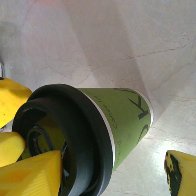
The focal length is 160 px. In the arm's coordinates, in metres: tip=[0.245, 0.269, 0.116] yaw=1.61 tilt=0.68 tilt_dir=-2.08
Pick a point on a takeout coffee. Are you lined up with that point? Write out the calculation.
Takeout coffee: at (117, 118)
Going straight down, the gripper lands at: (113, 159)
Offset right in the image ≈ -0.007 m, ignoring height (the point only appears right of the landing spot because of the viewpoint)
Offset up in the image ≈ 0.019 m
Image right, in the arm's axes = (cos(yaw), sin(yaw)) = (cos(1.61), sin(1.61)) = (-0.039, 0.999)
Image up, in the arm's axes = (-sin(yaw), cos(yaw)) = (-0.999, -0.039)
Move = offset right × image right + offset up × image up = -0.007 × (-0.039, 0.999) + 0.019 × (-0.999, -0.039) = (-0.019, -0.008) m
Goal = tip + move = (0.245, 0.269) + (-0.019, -0.008) = (0.226, 0.261) m
Distance to move = √((-0.019)² + (-0.008)²) = 0.021 m
Lined up (within 0.02 m)? 0.021 ≥ 0.02, so no
